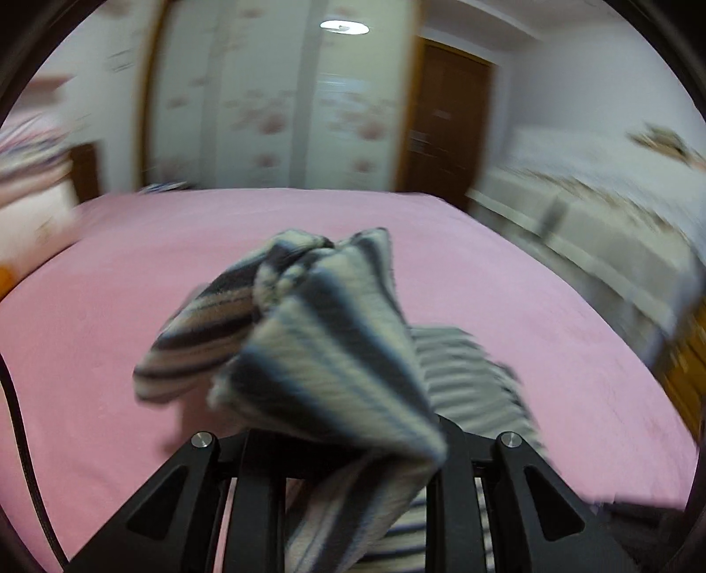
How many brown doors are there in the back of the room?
One
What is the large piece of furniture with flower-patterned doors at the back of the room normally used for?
Storing clothes
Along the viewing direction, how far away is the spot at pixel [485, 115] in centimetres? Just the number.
213
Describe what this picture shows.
A black gripper holds up a striped cloth over a pink-covered bed in a bedroom, with a wardrobe and a door in the background.
